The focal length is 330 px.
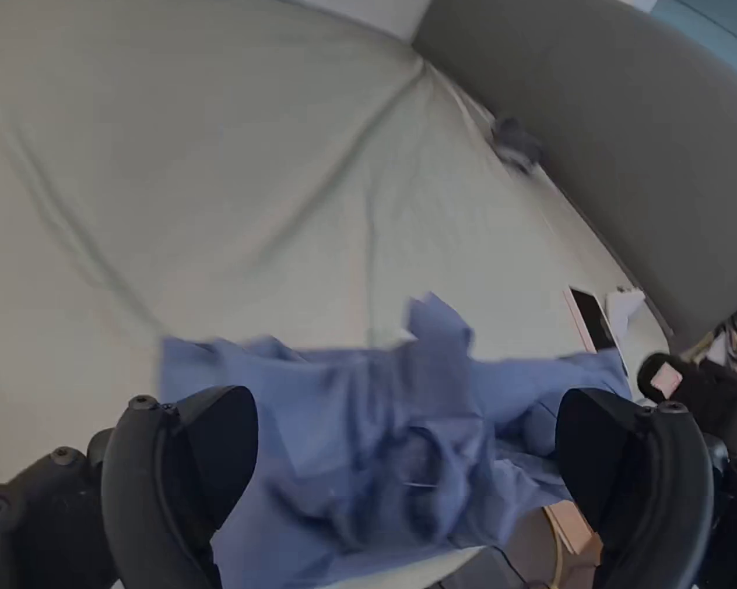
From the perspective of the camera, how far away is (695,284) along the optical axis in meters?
0.433

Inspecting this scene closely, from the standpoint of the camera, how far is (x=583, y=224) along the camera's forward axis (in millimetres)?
639

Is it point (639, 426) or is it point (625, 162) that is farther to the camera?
point (625, 162)

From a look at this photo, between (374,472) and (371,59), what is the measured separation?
0.921 meters

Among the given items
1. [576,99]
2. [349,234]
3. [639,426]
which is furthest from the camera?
[576,99]

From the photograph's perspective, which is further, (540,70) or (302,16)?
(302,16)

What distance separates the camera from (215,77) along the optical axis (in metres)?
0.398

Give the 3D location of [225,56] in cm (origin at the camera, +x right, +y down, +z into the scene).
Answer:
(-26.9, -39.9, 44.8)

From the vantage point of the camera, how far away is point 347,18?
3.351 feet

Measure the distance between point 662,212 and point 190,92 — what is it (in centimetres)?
86.2

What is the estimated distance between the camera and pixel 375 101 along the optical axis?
55.9 cm

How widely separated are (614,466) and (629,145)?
763mm

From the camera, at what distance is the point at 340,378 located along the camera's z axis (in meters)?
0.179

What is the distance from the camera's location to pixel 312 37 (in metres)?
0.681

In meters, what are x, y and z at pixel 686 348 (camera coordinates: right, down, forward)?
(0.630, 0.146, 0.461)

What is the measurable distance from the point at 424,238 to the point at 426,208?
6.1 centimetres

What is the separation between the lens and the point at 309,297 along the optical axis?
0.272m

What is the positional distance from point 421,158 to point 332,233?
0.859ft

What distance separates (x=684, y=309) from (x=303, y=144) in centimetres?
75.5

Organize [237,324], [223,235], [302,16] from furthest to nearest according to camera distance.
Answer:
[302,16] > [223,235] > [237,324]

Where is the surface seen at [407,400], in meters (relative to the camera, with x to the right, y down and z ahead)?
(0.021, 0.061, 0.184)

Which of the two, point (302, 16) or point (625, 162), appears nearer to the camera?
point (625, 162)

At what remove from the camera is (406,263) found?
1.117 feet
